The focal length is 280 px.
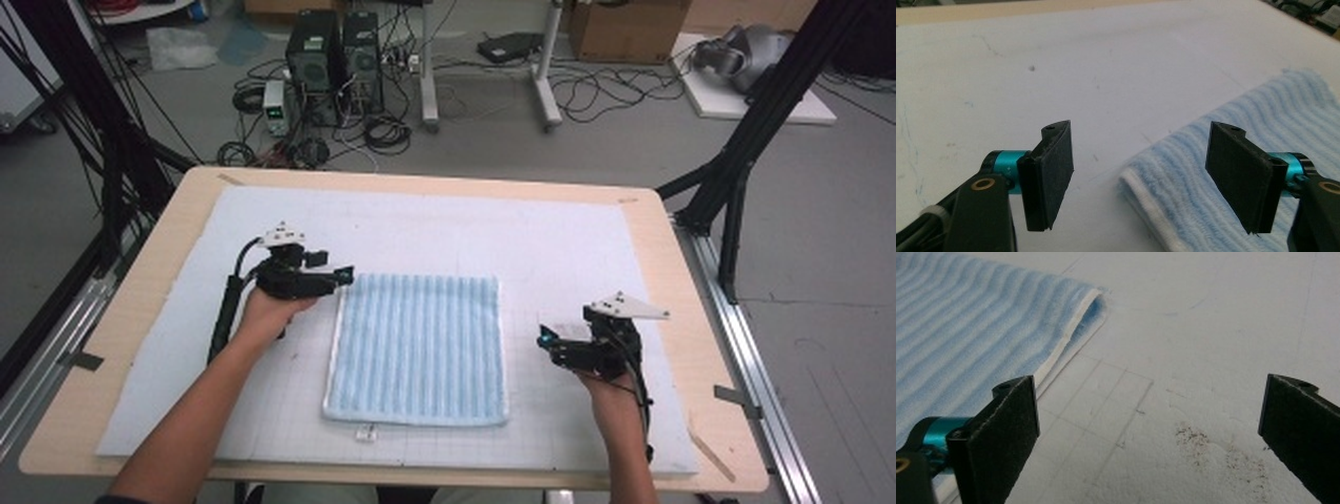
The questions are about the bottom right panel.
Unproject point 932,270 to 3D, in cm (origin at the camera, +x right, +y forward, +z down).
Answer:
(-18.7, 27.8, -10.8)

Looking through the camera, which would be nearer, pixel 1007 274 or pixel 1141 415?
pixel 1141 415

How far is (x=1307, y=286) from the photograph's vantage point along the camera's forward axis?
8.54 inches

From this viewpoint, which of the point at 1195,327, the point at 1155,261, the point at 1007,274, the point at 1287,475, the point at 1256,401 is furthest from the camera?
the point at 1155,261

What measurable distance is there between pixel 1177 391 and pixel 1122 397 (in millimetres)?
34

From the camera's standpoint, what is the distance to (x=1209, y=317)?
0.205 metres

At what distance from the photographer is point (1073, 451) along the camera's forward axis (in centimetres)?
14.9

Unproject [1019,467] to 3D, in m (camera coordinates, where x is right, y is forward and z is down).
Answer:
(-0.031, 0.086, 0.028)

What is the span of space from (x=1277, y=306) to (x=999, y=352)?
8.13 inches

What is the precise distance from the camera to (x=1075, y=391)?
174mm

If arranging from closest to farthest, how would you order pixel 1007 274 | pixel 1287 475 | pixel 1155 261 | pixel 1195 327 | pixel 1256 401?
pixel 1287 475
pixel 1256 401
pixel 1195 327
pixel 1007 274
pixel 1155 261

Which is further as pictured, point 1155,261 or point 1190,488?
point 1155,261

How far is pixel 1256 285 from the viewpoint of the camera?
224 mm

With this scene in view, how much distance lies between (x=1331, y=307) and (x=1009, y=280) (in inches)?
9.79

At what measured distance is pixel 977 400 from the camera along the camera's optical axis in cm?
17.1

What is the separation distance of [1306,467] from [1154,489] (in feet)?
0.237

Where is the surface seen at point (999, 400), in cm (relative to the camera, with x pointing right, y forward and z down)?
(-3.4, 8.0, 0.6)

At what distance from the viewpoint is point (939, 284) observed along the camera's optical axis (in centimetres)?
26.9

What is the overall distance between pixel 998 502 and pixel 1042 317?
15.2cm

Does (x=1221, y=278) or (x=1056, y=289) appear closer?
(x=1056, y=289)

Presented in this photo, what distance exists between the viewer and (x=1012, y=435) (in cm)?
8.2

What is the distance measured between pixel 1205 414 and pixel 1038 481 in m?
0.097

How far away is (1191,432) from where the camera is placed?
0.490ft
